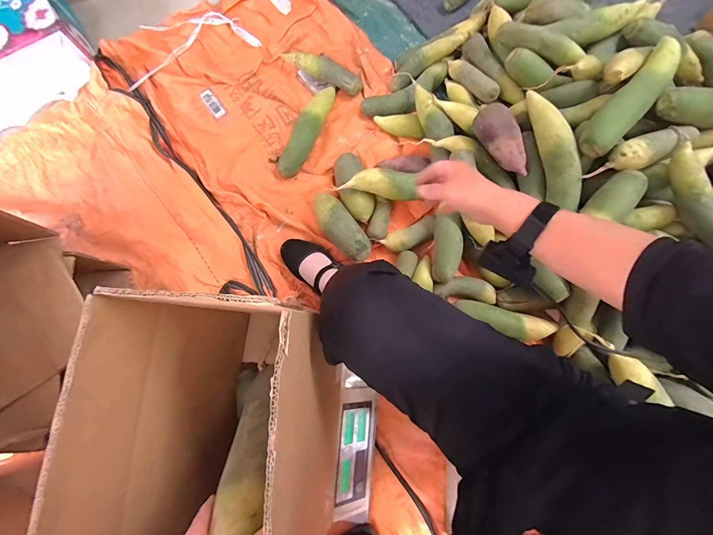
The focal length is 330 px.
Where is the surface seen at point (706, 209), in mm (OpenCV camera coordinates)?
(596, -98, 557)

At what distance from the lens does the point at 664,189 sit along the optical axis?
631 mm

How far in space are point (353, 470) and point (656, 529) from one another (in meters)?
0.553

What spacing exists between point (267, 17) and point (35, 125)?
0.704m

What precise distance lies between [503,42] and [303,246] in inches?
25.44

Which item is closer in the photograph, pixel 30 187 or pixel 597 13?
pixel 597 13

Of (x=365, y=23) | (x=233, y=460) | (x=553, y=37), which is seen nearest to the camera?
(x=233, y=460)

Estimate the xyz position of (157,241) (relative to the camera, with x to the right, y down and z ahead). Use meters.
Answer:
(-0.477, -0.062, 0.785)

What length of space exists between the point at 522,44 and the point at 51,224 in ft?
3.798

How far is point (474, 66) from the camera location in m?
0.771

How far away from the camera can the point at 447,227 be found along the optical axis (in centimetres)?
67.6

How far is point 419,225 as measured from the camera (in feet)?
2.457

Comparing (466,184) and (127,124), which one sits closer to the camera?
(466,184)

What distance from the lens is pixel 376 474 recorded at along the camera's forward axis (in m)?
0.681

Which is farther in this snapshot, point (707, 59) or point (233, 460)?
point (707, 59)

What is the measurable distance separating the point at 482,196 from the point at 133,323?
42.1 centimetres

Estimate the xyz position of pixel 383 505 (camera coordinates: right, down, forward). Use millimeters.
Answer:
(57, 486, 669)

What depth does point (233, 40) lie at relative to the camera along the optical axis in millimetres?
944

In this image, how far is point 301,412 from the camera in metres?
0.316

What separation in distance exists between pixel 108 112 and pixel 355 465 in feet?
3.545

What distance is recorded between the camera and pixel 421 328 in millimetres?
358

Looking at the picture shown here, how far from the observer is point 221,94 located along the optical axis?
88.0 centimetres

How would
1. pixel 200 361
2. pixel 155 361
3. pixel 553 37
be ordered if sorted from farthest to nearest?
pixel 553 37 > pixel 200 361 > pixel 155 361
